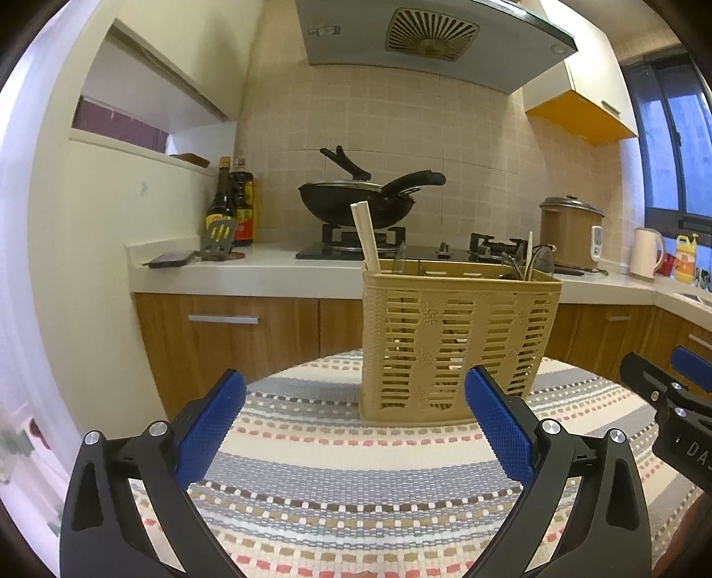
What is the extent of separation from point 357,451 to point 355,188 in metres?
0.513

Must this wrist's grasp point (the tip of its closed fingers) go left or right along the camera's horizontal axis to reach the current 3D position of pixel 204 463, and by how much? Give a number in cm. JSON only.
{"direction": "left", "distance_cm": 4.8}

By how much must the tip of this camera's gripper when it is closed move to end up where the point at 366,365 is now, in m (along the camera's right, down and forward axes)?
(0.010, 0.024, 0.095)

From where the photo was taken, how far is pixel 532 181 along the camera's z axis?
94.6 centimetres

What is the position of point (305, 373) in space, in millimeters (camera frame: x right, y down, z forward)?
(-61, 96, 321)

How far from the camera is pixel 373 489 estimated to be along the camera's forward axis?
167 millimetres

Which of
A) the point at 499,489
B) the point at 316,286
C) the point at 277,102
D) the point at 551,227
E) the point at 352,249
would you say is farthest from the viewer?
the point at 277,102

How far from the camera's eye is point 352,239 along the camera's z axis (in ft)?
2.307

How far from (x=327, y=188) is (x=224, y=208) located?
30.9 centimetres

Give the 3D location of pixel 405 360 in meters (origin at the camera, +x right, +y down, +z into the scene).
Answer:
(0.041, 0.054, 0.217)

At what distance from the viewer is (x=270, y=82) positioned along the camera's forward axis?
812 millimetres

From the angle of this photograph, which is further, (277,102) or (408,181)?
(277,102)

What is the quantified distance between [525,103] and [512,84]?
139 millimetres

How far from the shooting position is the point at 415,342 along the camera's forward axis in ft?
0.691

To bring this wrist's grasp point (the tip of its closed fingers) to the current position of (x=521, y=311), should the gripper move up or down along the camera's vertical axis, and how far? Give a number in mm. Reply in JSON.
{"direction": "up", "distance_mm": 21}

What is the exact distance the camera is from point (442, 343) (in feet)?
0.690

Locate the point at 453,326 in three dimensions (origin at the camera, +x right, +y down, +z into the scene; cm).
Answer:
(7.7, 2.5, 20.5)

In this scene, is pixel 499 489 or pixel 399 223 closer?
pixel 499 489

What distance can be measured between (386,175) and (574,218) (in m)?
0.699

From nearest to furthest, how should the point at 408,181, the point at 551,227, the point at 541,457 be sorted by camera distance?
the point at 541,457
the point at 408,181
the point at 551,227

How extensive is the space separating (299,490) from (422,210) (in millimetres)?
980

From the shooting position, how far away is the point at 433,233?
99.7cm

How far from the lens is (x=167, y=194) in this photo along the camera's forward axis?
52.0cm

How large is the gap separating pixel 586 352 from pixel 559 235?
1.401ft

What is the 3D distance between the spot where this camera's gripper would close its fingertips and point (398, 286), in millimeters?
85

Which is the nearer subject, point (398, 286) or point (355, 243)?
point (398, 286)

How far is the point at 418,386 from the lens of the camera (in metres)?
0.223
